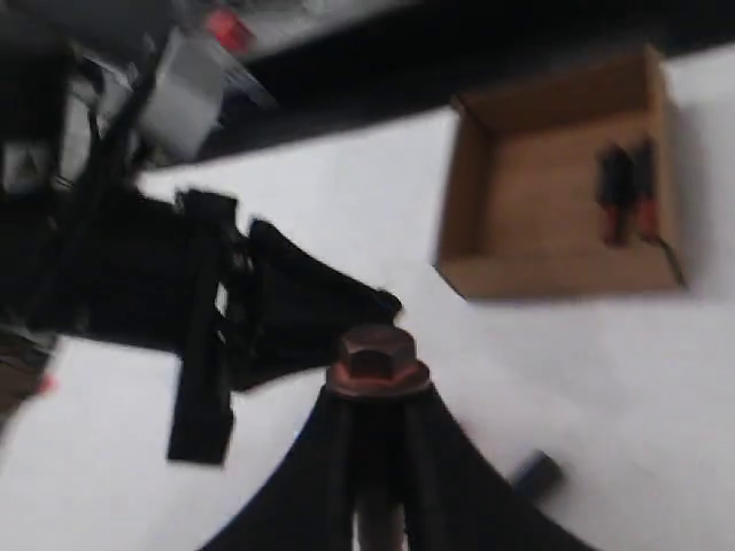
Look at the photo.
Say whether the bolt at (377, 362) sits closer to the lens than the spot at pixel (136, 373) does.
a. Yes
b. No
a.

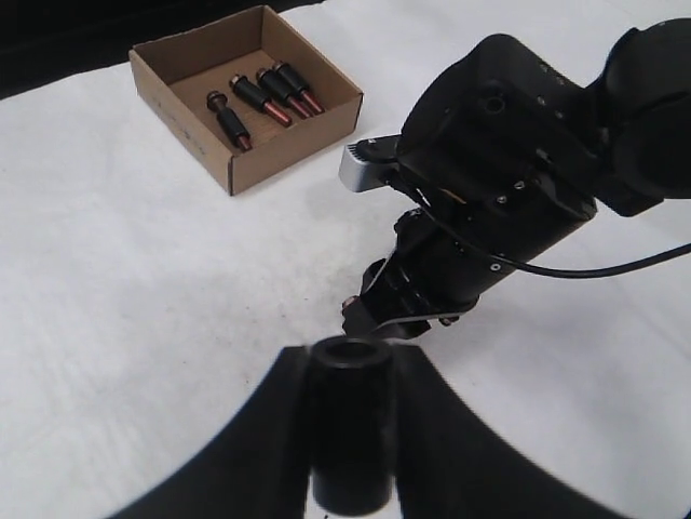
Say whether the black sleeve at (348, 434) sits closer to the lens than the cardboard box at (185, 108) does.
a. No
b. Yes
b.

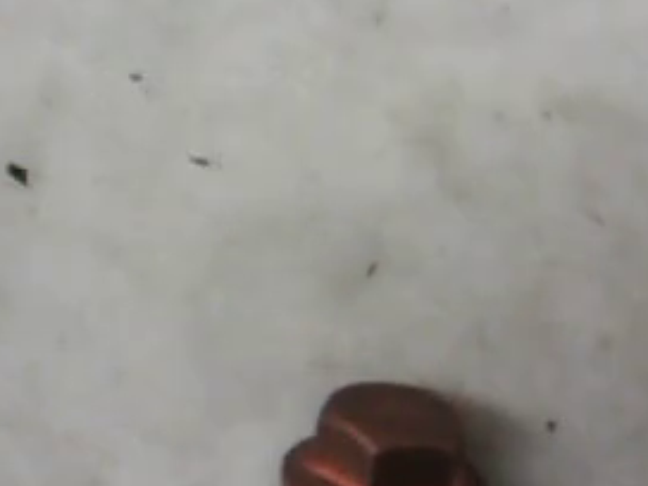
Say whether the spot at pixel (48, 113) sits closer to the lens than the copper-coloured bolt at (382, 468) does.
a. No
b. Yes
a.

